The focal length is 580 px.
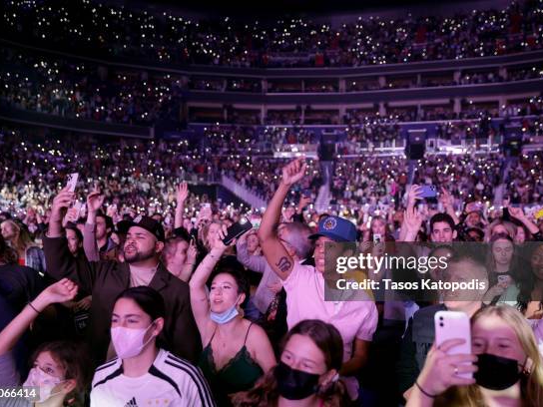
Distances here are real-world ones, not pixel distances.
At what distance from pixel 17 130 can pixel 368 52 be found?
26.1m

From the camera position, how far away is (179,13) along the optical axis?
48505mm

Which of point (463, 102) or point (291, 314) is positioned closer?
point (291, 314)

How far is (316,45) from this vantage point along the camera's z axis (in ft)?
152

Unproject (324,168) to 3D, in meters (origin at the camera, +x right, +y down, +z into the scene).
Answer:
(3.02, -2.00, 32.82)

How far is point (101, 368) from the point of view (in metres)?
2.94

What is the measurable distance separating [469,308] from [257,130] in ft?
121

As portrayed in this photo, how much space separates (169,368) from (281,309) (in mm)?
1759

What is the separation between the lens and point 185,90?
41104 millimetres

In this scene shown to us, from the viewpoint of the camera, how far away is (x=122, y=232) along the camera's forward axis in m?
5.12

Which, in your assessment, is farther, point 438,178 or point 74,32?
point 74,32

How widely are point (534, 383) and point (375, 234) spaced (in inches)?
198

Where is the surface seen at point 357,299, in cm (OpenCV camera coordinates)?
(54, 60, 363)

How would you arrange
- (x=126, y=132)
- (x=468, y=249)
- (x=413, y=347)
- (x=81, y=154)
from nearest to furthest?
(x=413, y=347) → (x=468, y=249) → (x=81, y=154) → (x=126, y=132)

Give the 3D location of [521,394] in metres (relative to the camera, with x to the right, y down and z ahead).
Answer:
(0.97, 0.75, 2.27)

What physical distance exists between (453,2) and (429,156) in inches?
791

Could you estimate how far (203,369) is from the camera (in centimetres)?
341

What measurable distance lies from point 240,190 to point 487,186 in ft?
38.5

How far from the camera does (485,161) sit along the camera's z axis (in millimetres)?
30914

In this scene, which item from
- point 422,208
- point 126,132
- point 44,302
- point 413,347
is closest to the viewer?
point 44,302

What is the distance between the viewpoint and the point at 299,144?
35913 mm

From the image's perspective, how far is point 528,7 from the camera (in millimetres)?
42346

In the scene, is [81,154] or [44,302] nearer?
[44,302]
